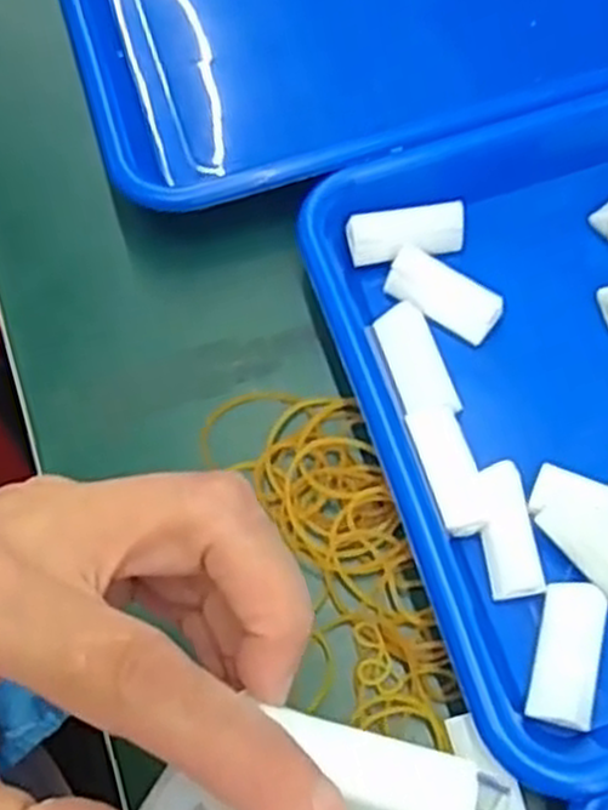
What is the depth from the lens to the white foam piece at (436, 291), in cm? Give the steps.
Opposite edges: (390, 263), (496, 327)
Real span parallel to the image plane ≈ 4.9 cm
Apparent span = √((496 - 390)² + (327 - 263)²) = 124 px
Focal length ≈ 930 px
Distance from the camera = focal length · real span / apparent span = 930 · 4.9 / 124 = 36.8 cm
